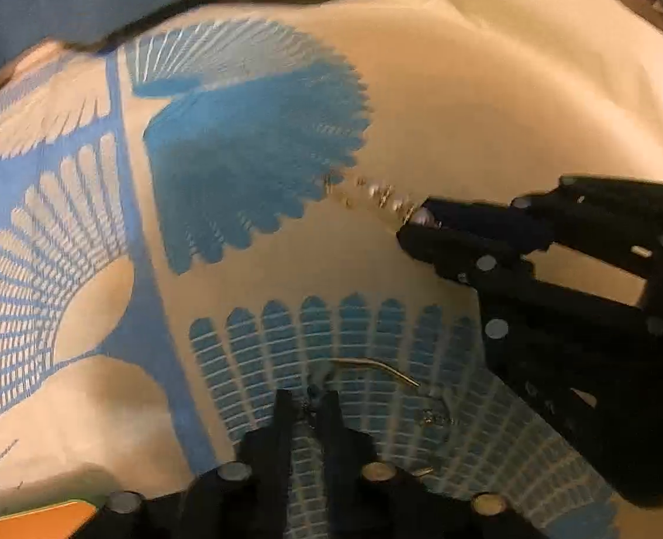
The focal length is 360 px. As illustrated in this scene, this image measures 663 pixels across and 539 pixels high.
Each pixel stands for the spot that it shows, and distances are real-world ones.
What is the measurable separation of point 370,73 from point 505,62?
15.2 cm

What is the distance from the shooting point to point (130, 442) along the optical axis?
112 mm

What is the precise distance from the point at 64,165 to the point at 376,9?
31.0cm

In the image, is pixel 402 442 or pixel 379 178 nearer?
pixel 402 442

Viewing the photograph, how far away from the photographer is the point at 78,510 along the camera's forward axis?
0.283 feet

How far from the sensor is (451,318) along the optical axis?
0.147 meters

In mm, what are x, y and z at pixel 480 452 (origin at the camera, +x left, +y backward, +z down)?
(-61, -121, 71)

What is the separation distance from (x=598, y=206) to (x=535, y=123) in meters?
0.151

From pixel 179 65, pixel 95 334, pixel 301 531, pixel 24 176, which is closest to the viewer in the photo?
pixel 301 531

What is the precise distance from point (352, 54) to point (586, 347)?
247 mm

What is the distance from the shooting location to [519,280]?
3.97 inches

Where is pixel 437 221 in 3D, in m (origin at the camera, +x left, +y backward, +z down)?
(-0.047, -0.154, -0.022)

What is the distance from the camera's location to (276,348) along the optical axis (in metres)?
0.135

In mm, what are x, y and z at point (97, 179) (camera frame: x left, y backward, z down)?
(131, -171, -55)

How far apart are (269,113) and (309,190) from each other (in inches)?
2.60

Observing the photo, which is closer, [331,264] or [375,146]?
[331,264]

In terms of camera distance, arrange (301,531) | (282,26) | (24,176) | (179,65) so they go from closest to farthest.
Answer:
(301,531) < (24,176) < (179,65) < (282,26)

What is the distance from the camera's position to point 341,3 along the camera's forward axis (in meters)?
0.290

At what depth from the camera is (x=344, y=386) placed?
0.131m

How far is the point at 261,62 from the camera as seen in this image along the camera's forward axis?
22.6cm

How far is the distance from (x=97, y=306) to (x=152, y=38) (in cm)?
26.2

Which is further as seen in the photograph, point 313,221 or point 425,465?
point 313,221

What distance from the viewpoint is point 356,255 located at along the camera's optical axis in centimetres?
15.7
